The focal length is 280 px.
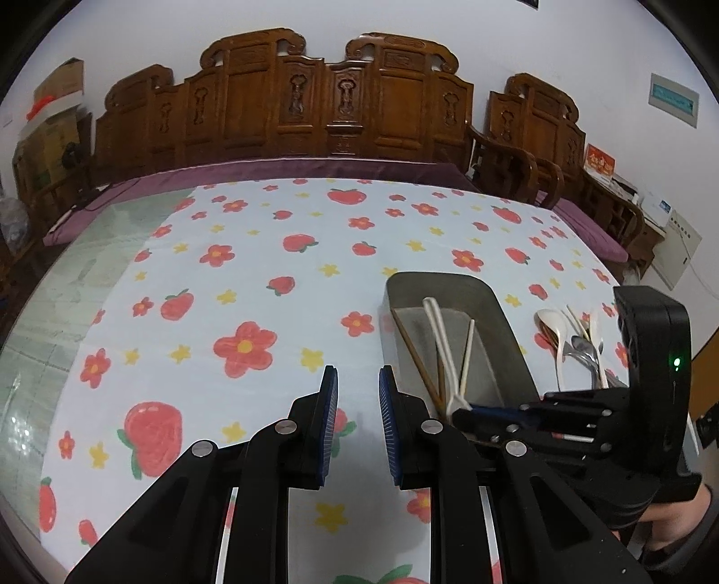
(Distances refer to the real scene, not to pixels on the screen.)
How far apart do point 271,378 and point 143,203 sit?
2.092 feet

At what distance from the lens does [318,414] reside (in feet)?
0.299

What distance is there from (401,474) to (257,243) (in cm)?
39.8

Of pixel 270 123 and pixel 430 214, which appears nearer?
pixel 430 214

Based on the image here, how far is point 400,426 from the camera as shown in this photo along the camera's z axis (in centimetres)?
8.5

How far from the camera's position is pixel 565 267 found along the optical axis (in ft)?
1.454

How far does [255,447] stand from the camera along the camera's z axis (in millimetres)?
69

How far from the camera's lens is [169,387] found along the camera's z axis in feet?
0.729

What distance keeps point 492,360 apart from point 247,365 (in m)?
0.256

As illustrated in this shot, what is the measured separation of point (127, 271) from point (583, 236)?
4.424 feet

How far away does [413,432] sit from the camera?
0.082 m

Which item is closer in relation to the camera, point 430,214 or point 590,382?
point 590,382

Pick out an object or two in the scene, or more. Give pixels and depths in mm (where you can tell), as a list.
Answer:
- white utensil [442,346]
- flowered tablecloth [247,292]: 323 mm
- tray [488,320]: 283 mm

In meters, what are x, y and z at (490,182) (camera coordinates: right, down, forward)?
(0.505, -0.471, 0.898)

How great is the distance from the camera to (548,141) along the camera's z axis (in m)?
1.042

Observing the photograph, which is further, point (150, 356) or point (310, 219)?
point (310, 219)

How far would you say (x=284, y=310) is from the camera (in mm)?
308

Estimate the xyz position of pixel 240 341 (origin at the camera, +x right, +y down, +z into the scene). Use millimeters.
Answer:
(-126, 38, 273)
